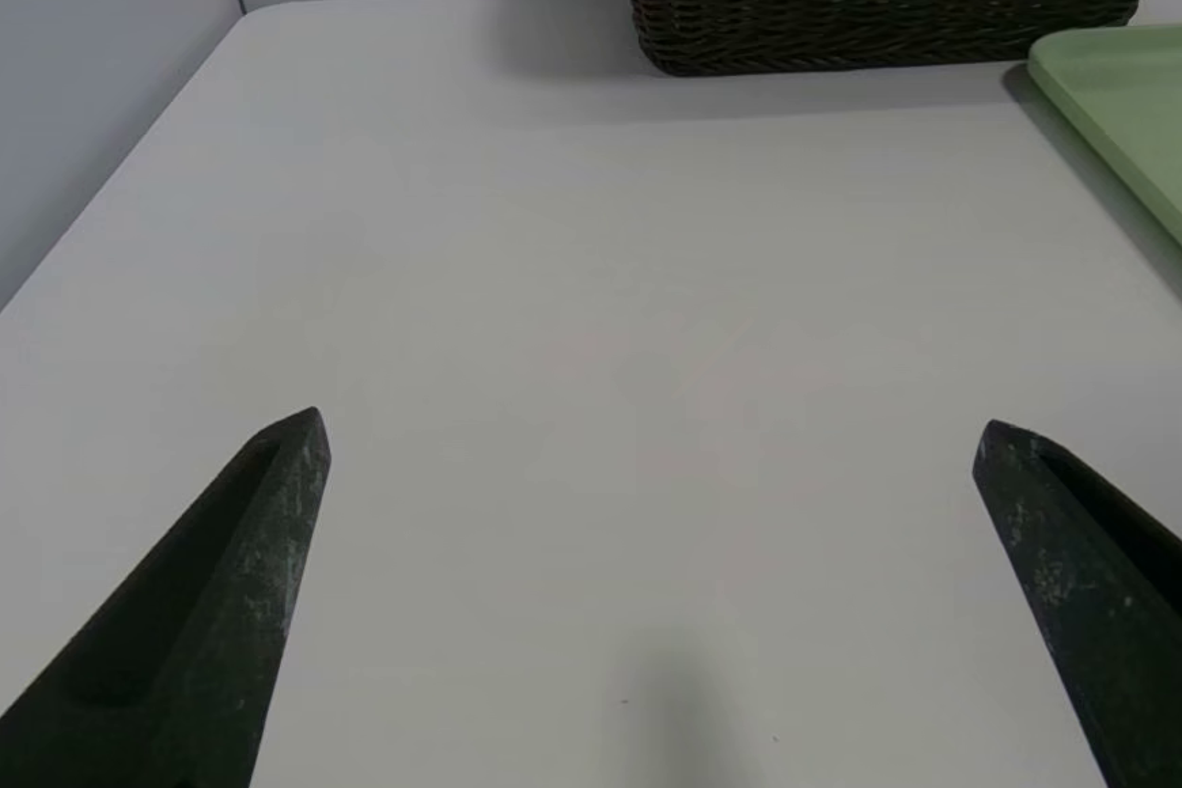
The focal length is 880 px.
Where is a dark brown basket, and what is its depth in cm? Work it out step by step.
Pixel: (726, 21)
Opposite edges: (636, 23), (1121, 23)
Size in pixels = 1121 − 636 = 485 px
Actual size ≈ 23.3 cm
Distance from the camera = focal length × actual size / size in pixels = 880 × 23.3 / 485 = 42.3 cm
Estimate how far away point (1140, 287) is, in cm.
29.2
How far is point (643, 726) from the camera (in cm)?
19.1
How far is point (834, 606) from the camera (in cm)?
21.0
